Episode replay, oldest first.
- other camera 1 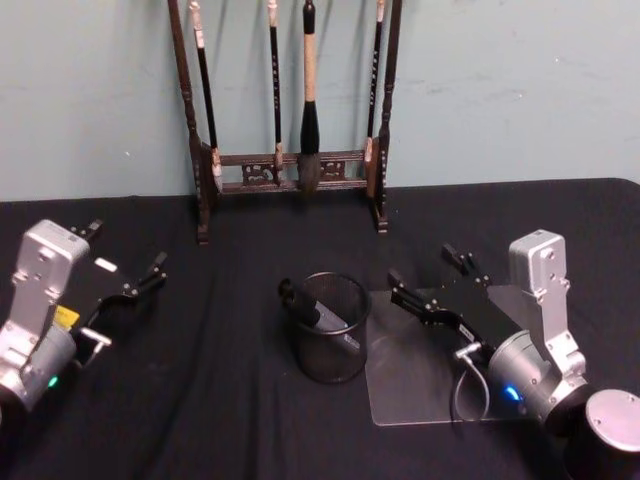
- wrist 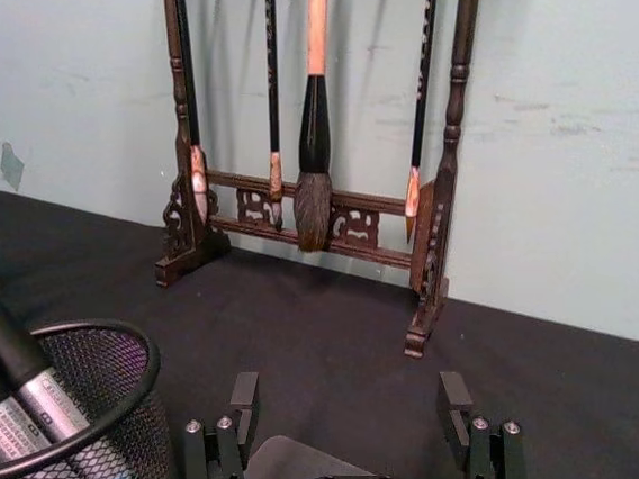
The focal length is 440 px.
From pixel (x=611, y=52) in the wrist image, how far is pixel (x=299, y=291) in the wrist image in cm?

roughly 30.8 centimeters

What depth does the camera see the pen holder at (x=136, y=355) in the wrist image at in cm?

20.7 centimeters.

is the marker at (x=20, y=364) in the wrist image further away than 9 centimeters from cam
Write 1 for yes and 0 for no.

1

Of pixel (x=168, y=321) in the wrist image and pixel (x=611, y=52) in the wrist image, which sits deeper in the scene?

Pixel (x=168, y=321) in the wrist image is the farther one.

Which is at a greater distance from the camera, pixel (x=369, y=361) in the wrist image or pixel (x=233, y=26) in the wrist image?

My answer is pixel (x=233, y=26) in the wrist image.

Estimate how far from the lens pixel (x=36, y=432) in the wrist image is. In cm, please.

Somewhere near 17.9 centimeters.

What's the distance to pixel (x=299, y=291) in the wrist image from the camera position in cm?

Looks like 42.5 centimeters.

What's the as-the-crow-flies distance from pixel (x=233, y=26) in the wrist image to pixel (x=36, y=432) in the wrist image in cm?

Around 37.8 centimeters.

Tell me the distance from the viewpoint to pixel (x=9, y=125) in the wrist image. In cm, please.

The depth is 67.3 centimeters.

